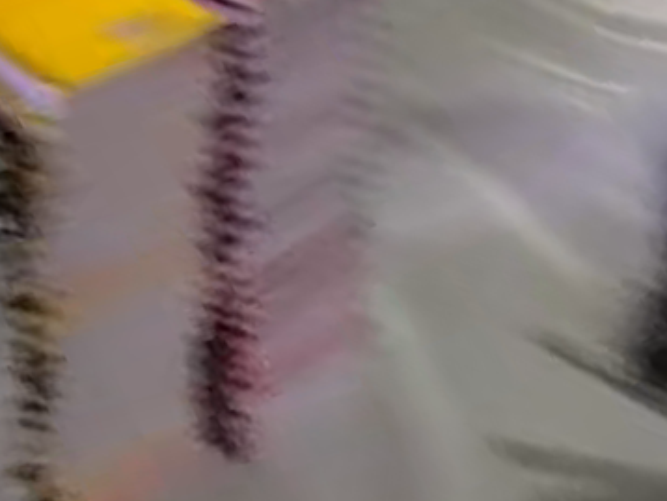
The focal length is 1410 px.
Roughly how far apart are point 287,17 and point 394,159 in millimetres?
288

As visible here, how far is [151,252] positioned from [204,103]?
0.273 feet

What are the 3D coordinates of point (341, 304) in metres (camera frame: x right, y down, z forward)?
(0.004, 0.027, 0.713)

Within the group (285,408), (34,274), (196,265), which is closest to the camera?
(34,274)

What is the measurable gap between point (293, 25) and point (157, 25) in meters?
0.069

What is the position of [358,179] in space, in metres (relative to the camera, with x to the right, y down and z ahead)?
(0.012, -0.035, 0.685)

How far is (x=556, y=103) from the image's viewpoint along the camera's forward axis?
93.5cm

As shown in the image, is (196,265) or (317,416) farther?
(317,416)

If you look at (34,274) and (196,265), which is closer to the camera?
(34,274)

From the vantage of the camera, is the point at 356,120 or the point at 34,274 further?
the point at 356,120

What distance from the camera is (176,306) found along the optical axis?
64.9 centimetres

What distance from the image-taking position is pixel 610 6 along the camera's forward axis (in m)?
1.033

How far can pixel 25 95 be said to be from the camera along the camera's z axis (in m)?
0.506

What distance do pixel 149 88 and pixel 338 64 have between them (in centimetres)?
12.2

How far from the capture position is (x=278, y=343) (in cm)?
68.7

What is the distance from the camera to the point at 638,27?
1.033 m

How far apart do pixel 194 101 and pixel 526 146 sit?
1.413 ft

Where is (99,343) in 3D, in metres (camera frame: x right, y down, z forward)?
(-0.107, 0.042, 0.654)

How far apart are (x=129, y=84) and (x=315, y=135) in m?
0.131

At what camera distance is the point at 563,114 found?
93.7cm

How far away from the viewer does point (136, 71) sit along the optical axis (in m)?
0.530

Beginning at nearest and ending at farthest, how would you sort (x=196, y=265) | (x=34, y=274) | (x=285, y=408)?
(x=34, y=274) < (x=196, y=265) < (x=285, y=408)

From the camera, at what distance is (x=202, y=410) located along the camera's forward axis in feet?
2.299
